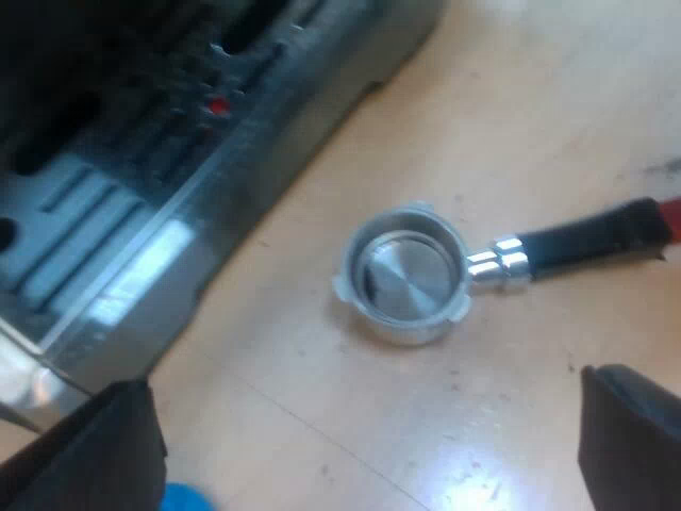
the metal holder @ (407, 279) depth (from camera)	0.317 meters
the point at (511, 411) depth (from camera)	0.304 meters
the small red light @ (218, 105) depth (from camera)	0.310 meters
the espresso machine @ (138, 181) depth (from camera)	0.293 meters
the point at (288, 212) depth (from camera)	0.349 meters
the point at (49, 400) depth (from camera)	0.265 meters
